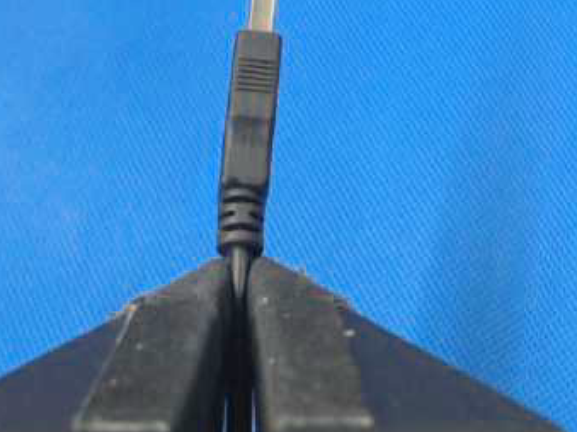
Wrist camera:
- Depth reading at pixel (315, 22)? (Unit: inches)
= 10.3
- I want to know how far pixel (547, 249) is from the camera. (Unit: inches)
= 9.2
- How far away from the viewer does pixel (477, 230) sit? (Unit: inches)
= 9.3
- Can you tell how far pixel (387, 56) is from the camera? (Unit: inches)
= 10.1
